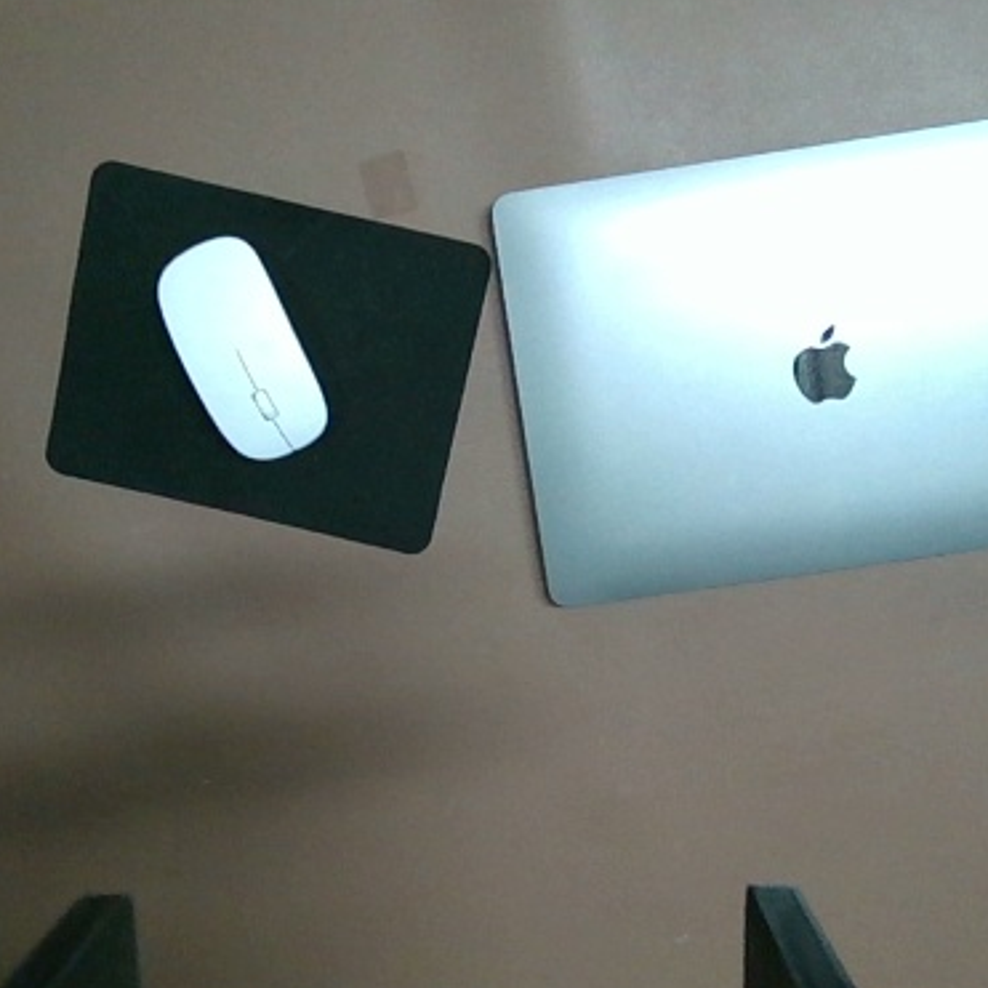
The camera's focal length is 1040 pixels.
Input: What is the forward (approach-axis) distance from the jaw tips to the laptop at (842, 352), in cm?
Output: ~36.1 cm
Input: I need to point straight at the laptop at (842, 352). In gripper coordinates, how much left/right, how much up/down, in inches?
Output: 6.9 in to the right, 4.6 in up
